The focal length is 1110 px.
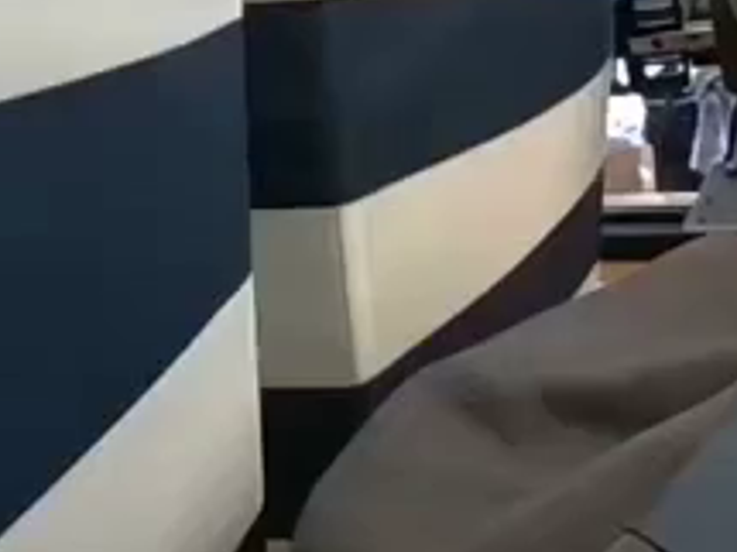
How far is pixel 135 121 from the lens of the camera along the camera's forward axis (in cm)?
22.3

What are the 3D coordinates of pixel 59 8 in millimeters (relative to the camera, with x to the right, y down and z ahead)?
(-46, -42, 190)

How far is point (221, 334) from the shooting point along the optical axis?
281 mm

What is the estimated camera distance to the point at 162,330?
24.3 cm

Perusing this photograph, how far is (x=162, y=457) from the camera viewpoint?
246 millimetres

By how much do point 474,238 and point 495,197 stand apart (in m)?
0.025

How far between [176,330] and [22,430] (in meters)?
0.062

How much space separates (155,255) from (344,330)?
161 mm

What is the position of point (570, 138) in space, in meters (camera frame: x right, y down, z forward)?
(0.105, -0.072, 0.575)

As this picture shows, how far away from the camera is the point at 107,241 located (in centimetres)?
21.5

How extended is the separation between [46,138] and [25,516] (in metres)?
0.059

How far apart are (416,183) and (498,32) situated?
8.3 cm

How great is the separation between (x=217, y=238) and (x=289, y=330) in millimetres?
129

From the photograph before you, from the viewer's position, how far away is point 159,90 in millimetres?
232

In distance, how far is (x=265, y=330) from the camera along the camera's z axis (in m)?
0.402

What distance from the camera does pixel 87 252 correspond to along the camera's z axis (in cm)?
20.7

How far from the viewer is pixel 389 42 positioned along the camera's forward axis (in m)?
0.367

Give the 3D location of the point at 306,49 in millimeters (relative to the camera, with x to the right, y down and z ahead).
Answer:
(-17, -68, 349)
